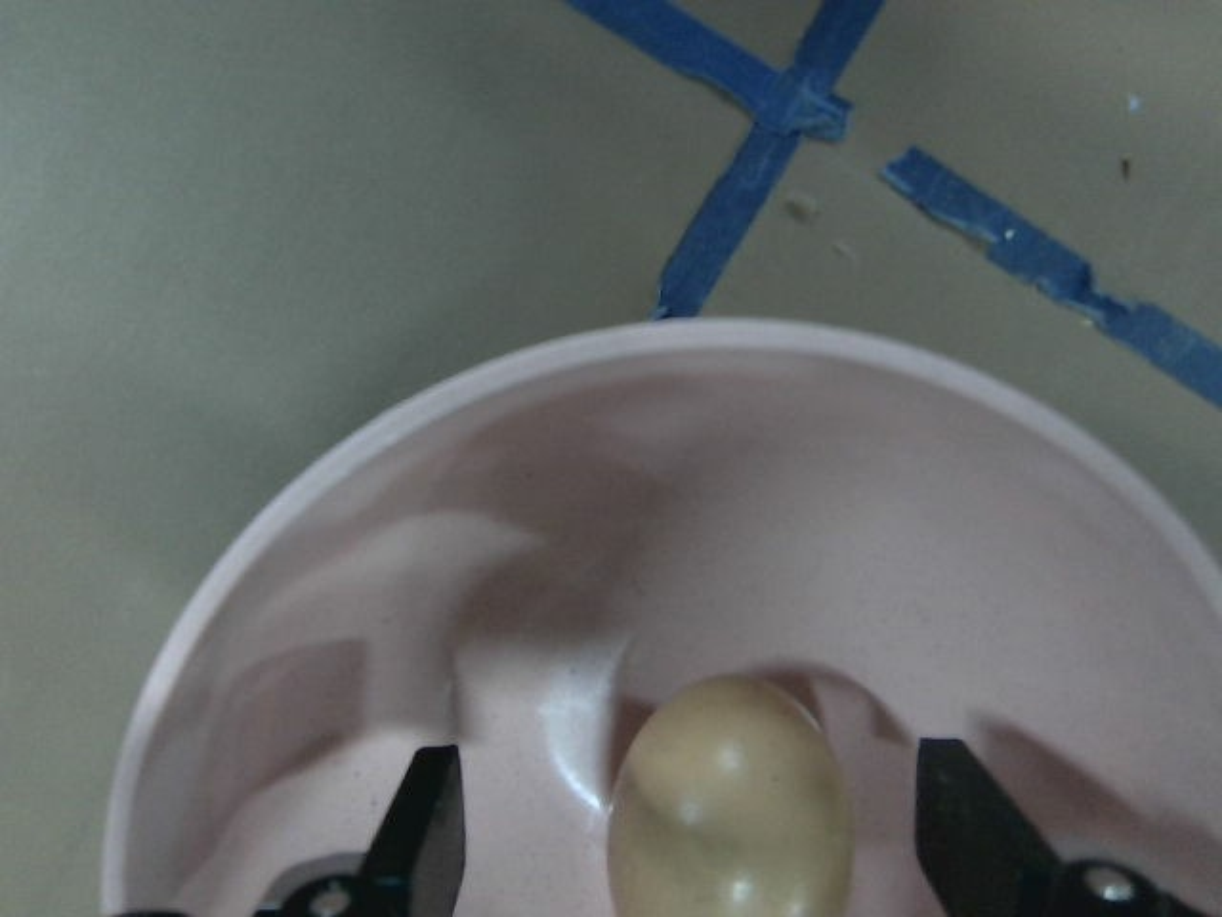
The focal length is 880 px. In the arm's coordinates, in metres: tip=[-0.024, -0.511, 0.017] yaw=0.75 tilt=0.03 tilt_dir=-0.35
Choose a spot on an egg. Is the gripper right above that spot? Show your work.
Egg: at (732, 820)
Going straight down, the gripper lands at: (684, 778)
Error right in the image ≈ 0.006 m
Error up in the image ≈ 0.001 m
Image right, in the arm's axes = (cos(yaw), sin(yaw)) = (cos(0.75), sin(0.75)) = (0.732, 0.682)
Image up, in the arm's axes = (-sin(yaw), cos(yaw)) = (-0.682, 0.732)
Move = error right · image right + error up · image up = 0.006 · (0.732, 0.682) + 0.001 · (-0.682, 0.732) = (0.004, 0.005) m
Goal = tip + move = (-0.024, -0.511) + (0.004, 0.005) = (-0.020, -0.506) m
Length of the move = √(0.004² + 0.005²) = 0.006 m
Lined up (within 0.02 m)? 0.006 < 0.02, so yes
